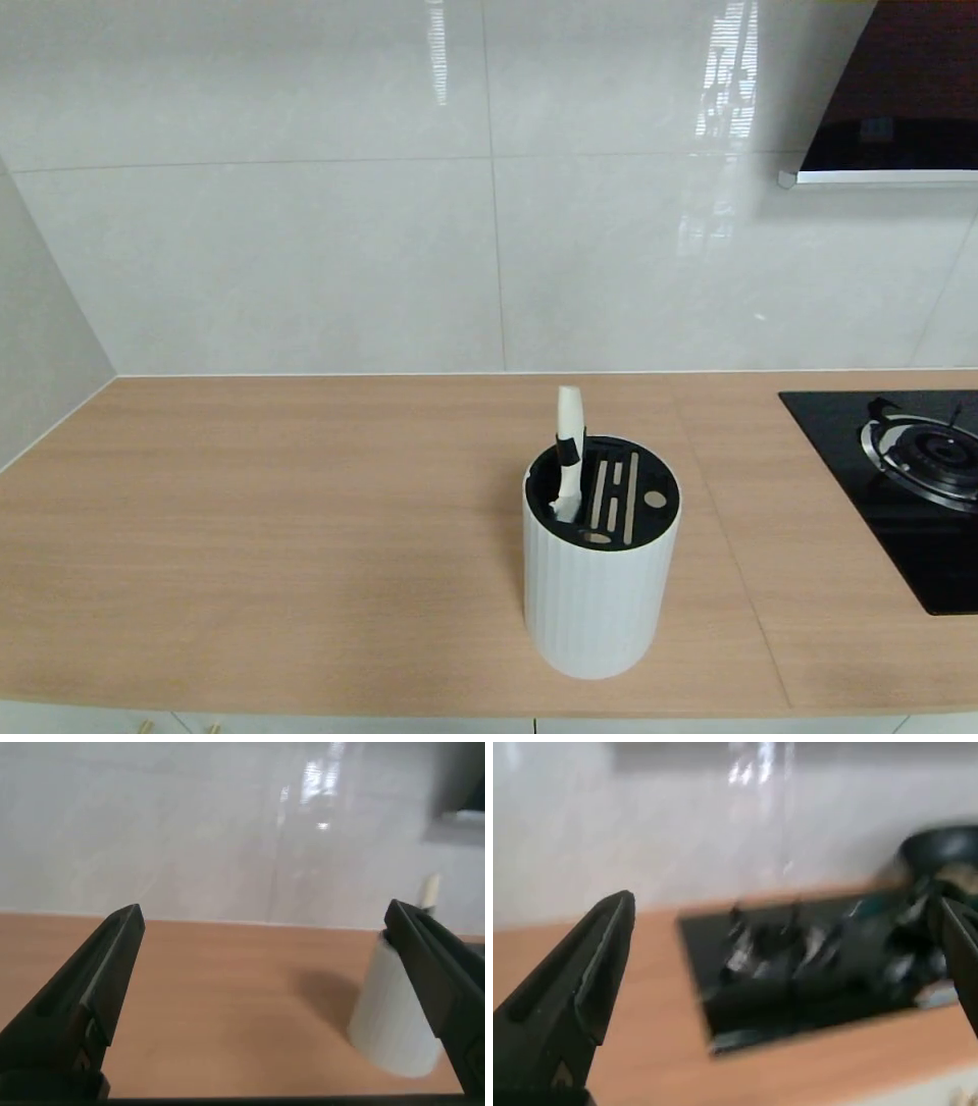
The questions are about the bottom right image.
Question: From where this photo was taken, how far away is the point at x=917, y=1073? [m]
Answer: approximately 0.44 m

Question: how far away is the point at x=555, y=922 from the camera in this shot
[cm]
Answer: approximately 80 cm

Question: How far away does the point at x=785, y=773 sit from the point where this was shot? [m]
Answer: approximately 0.82 m

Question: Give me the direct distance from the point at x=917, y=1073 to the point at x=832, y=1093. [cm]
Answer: approximately 11 cm

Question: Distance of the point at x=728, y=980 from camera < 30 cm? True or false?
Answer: false

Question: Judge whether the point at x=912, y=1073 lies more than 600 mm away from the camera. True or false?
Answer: false

